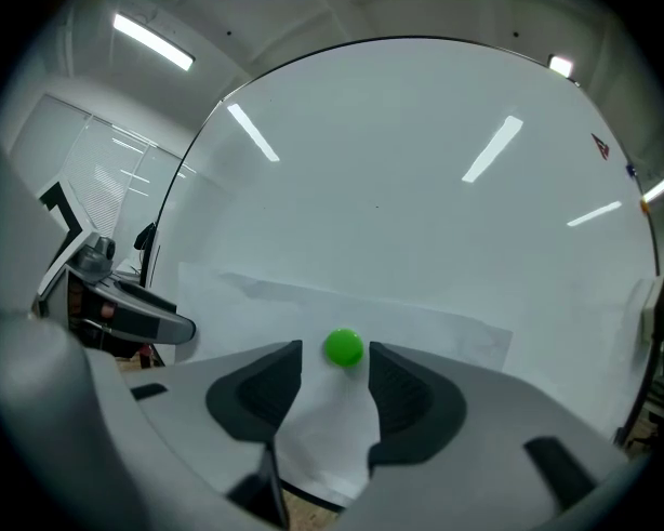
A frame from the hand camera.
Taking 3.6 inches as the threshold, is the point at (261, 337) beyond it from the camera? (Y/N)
Y.

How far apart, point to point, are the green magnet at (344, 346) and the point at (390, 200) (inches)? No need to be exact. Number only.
5

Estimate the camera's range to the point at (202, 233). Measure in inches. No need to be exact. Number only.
9

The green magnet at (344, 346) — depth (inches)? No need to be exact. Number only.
5

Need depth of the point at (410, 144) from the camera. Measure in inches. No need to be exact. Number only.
5

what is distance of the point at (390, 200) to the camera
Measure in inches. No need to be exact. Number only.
5

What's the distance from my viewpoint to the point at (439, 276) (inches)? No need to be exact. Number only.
4

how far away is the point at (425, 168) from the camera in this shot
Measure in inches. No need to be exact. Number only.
5

